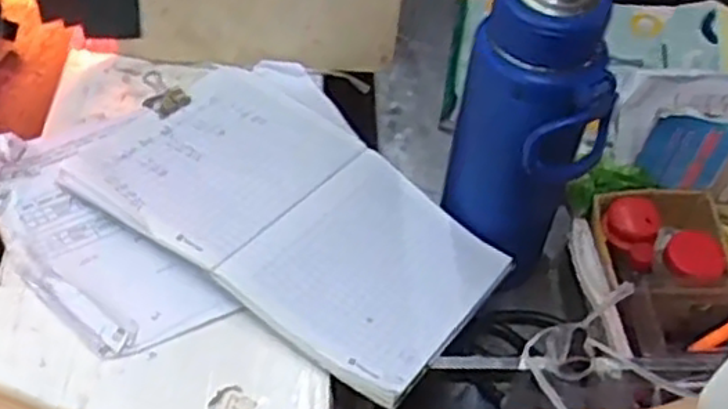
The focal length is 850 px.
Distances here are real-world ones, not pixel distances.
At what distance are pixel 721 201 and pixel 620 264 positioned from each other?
0.140 m

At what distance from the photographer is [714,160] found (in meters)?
0.717

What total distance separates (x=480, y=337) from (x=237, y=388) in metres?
0.258

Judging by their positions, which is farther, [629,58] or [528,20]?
[629,58]

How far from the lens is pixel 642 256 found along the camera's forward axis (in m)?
0.684

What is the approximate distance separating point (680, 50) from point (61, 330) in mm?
731

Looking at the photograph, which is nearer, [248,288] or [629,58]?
[248,288]

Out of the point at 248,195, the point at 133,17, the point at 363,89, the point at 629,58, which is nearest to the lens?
the point at 248,195

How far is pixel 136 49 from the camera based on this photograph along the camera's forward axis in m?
0.760

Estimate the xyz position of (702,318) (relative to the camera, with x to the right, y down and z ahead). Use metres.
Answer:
(0.278, 0.094, 0.710)

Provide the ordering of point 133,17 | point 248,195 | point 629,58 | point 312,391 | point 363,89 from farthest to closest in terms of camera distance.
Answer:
1. point 629,58
2. point 363,89
3. point 133,17
4. point 248,195
5. point 312,391

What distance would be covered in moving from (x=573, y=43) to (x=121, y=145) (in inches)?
13.85

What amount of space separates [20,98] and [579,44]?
49.0 centimetres

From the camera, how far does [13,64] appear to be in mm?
806

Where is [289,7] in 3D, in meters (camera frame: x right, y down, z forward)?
(-0.064, -0.170, 0.736)

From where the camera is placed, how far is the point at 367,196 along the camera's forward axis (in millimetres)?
700

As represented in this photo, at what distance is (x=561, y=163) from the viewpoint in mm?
645

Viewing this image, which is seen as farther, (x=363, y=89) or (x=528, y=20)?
(x=363, y=89)

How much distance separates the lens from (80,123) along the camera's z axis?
2.347ft

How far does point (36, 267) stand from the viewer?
1.965 ft

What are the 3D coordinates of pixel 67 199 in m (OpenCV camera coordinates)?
(-0.225, -0.004, 0.640)

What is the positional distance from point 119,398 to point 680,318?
45.5cm

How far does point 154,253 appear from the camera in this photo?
61.3 cm
